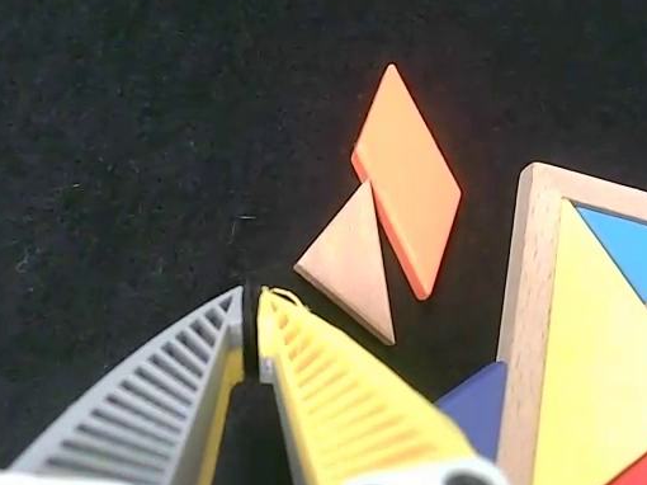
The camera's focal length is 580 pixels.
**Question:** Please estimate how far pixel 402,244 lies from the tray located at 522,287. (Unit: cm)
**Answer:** 3.6

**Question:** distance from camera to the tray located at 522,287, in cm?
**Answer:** 17.2

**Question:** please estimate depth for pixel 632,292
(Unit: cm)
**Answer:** 17.8

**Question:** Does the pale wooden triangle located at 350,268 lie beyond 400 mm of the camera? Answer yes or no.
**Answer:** no

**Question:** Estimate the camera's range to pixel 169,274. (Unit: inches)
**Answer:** 6.4

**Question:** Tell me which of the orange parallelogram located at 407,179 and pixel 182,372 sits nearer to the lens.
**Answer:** pixel 182,372

